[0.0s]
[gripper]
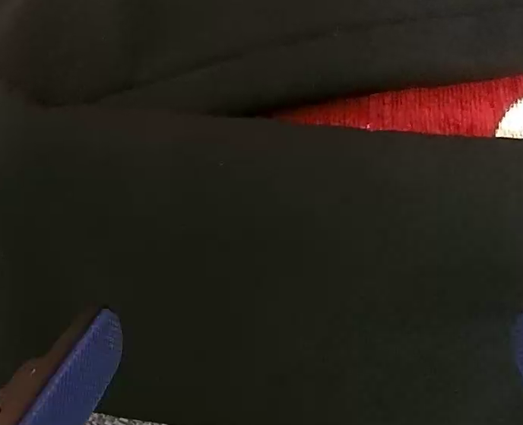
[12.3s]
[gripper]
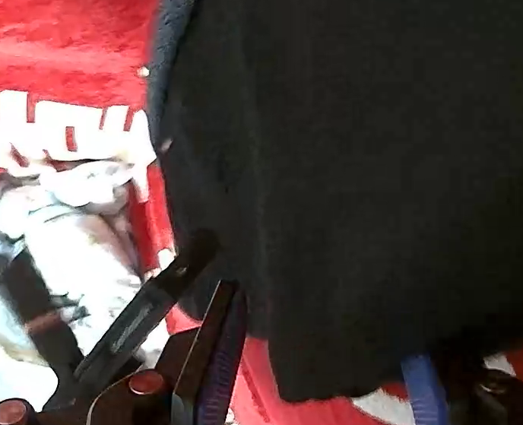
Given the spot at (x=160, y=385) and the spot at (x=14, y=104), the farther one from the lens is the spot at (x=14, y=104).
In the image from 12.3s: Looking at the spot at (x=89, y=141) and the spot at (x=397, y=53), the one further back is the spot at (x=89, y=141).
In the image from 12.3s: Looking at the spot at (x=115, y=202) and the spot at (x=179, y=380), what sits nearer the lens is the spot at (x=179, y=380).
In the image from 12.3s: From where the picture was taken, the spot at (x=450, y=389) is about 7.9 centimetres away.
